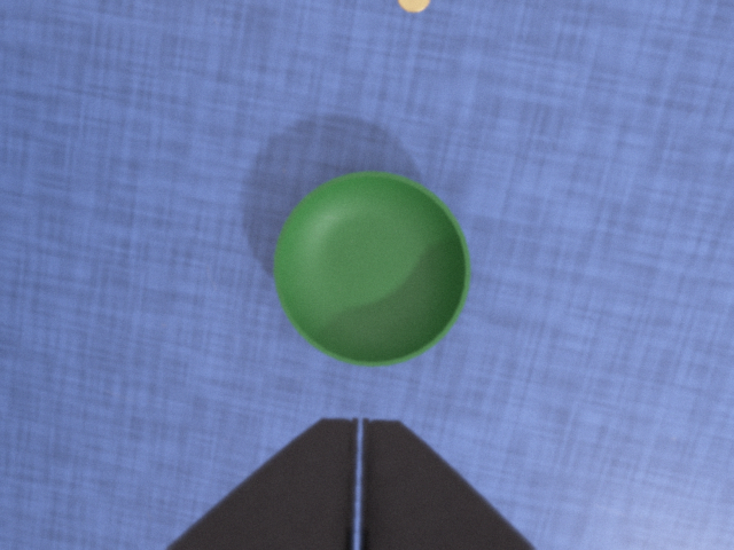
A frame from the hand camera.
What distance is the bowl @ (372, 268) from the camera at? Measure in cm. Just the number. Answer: 31
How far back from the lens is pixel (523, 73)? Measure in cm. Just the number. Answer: 28
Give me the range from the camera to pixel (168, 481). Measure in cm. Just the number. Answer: 35
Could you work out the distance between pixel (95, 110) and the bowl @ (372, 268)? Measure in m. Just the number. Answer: 0.20
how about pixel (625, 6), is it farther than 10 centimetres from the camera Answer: yes
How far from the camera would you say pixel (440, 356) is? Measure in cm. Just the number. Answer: 32
